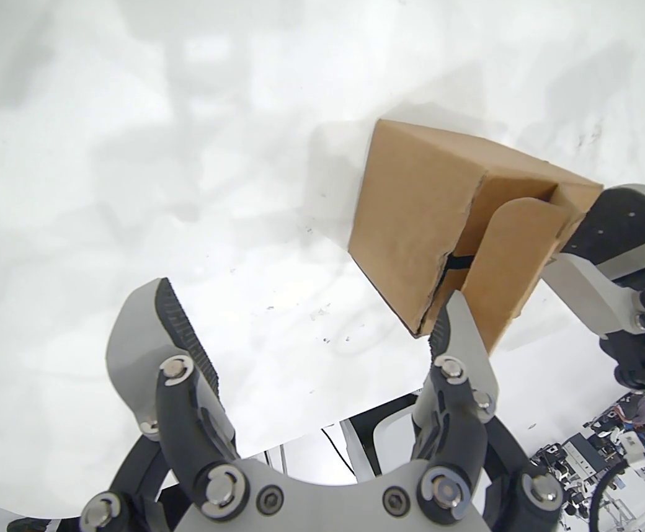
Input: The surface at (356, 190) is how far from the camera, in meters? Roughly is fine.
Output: 0.18 m
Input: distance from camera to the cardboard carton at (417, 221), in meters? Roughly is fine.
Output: 0.14 m
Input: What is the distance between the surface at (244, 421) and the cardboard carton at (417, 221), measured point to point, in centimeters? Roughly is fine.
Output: 26 cm
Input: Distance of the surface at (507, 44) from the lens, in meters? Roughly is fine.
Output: 0.16 m
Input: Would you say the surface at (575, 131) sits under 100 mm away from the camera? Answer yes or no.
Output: no
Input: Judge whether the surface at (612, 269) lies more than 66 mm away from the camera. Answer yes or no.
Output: yes
